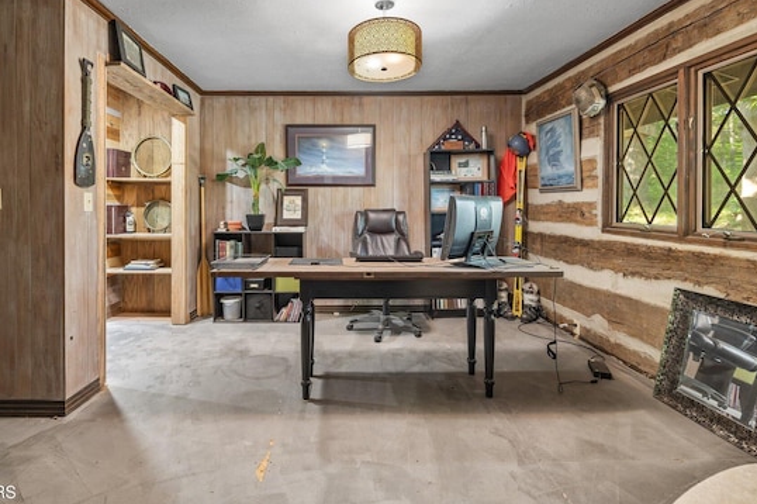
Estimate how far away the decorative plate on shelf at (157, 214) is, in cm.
423.4
